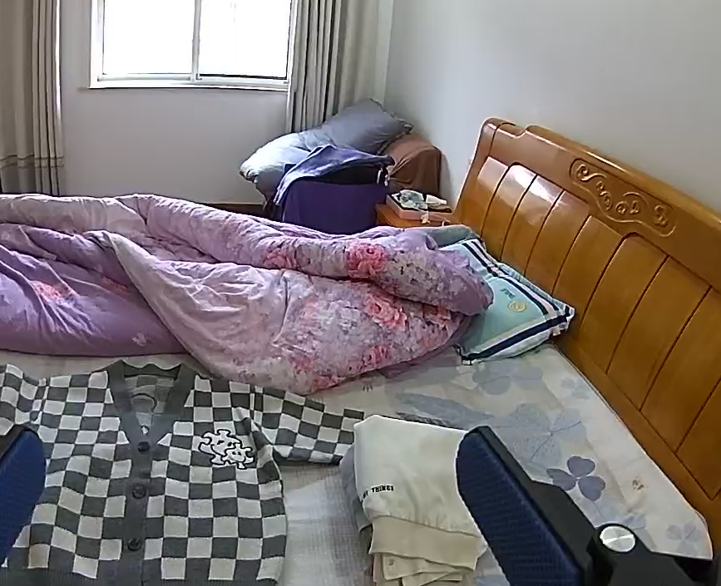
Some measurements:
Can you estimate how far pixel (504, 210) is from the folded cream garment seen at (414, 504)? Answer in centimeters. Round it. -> 145 cm
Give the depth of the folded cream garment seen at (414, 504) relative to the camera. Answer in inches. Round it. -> 33 in
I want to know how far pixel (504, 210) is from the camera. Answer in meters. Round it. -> 2.02 m
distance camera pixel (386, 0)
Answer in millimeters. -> 3308 mm
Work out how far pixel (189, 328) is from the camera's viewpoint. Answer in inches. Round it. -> 50 in
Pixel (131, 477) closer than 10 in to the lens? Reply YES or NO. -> NO
